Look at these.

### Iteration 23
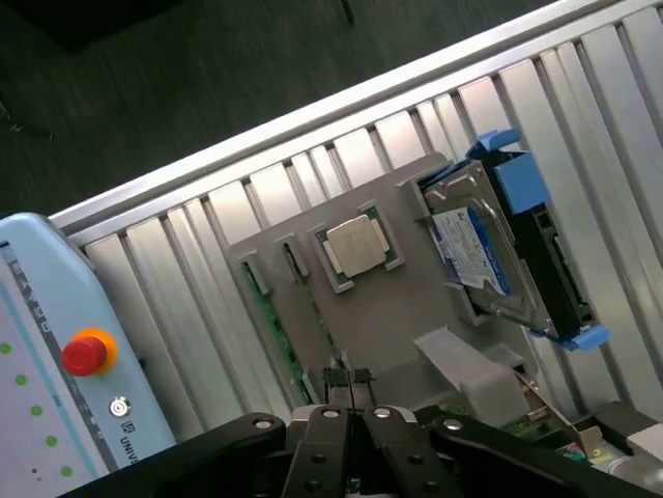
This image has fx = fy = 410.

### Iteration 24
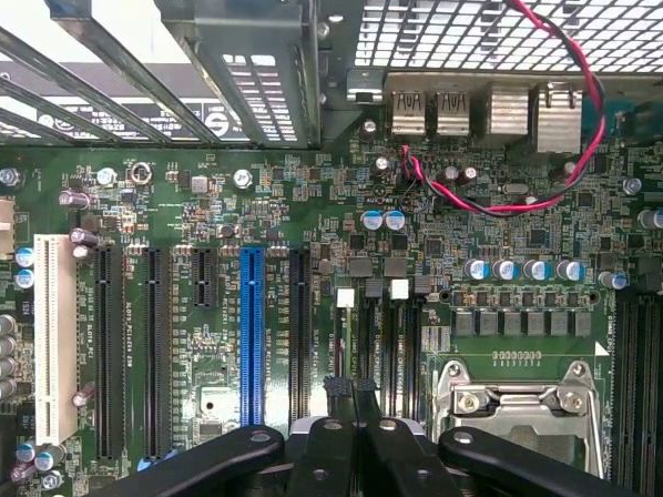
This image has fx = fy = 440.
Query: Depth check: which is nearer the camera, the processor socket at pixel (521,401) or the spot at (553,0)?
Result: spot at (553,0)
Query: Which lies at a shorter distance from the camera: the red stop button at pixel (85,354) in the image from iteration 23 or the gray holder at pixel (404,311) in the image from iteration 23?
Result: red stop button
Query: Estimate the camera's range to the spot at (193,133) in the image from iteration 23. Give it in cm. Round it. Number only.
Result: 120
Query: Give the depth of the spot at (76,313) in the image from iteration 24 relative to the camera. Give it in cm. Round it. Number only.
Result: 19
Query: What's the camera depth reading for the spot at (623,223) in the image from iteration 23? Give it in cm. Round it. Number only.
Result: 36
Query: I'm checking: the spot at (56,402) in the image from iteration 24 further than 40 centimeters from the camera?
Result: no
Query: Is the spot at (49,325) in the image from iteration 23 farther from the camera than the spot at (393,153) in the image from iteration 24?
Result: yes
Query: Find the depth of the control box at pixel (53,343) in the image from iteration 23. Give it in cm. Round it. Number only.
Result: 32
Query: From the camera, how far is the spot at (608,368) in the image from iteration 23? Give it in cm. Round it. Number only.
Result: 37
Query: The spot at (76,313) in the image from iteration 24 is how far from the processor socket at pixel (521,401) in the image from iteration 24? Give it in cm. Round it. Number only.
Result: 19
